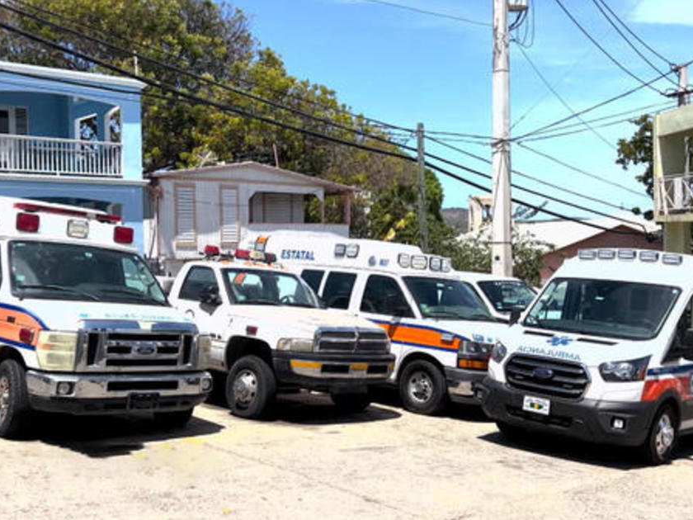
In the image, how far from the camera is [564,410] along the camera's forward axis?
941 centimetres

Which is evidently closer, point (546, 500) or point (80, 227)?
point (546, 500)

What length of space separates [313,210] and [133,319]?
80.3 feet

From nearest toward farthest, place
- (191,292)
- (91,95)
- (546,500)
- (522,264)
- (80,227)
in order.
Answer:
(546,500) → (80,227) → (191,292) → (91,95) → (522,264)

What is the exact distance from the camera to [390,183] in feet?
132

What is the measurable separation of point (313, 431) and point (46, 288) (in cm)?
349

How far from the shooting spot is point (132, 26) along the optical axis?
35.0 m

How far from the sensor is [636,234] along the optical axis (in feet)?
150

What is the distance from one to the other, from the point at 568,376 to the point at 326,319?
10.5 feet

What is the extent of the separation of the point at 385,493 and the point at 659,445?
3.55 meters

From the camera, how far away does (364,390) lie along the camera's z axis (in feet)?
37.3

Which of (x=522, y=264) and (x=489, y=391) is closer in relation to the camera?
(x=489, y=391)

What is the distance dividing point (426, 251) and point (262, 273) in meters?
11.1

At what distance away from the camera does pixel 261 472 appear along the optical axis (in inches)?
326

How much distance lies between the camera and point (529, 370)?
9889 millimetres

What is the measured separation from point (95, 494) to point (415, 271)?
6.80 meters

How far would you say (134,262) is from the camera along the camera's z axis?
34.0 feet

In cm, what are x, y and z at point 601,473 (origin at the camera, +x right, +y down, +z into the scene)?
(260, 218, 917)

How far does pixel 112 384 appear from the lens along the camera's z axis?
866 cm

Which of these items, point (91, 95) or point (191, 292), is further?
point (91, 95)

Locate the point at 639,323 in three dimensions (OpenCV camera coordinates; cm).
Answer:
(331, 71, 1011)

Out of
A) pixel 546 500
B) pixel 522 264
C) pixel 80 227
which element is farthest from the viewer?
pixel 522 264

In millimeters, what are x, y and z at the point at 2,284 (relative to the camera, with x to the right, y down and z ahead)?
(-3520, 249, 9191)
